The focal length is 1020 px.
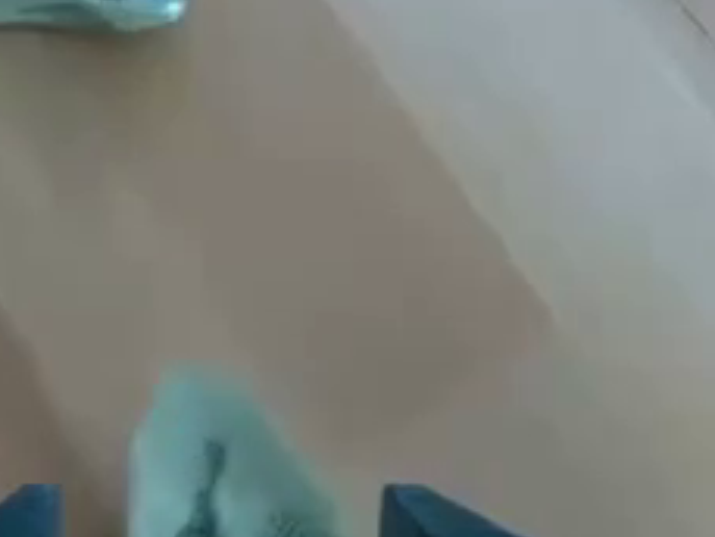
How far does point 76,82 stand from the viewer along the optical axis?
158 mm

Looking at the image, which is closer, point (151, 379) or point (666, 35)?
point (151, 379)

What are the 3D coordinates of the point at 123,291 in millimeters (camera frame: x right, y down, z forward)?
(-35, 3, 151)

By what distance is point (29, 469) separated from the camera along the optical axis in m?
0.14

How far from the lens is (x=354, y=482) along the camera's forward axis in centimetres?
15.1

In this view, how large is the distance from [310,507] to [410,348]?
30 millimetres

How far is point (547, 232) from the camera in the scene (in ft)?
0.56

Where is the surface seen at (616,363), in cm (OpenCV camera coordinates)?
(3.9, 1.5, 16.7)

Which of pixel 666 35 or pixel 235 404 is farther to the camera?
pixel 666 35

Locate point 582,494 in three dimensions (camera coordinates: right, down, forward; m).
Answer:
(0.033, 0.034, 0.159)

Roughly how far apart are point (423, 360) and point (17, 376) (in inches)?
2.40

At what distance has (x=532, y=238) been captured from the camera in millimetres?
169

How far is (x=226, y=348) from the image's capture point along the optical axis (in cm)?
15.2

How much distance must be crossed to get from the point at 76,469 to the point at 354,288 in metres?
0.05

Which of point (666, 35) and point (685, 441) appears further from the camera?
point (666, 35)

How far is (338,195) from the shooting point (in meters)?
0.16

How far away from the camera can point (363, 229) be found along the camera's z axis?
163 millimetres

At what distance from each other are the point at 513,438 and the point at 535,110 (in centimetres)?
5.4

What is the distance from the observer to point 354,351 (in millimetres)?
157

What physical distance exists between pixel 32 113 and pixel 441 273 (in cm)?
6.8
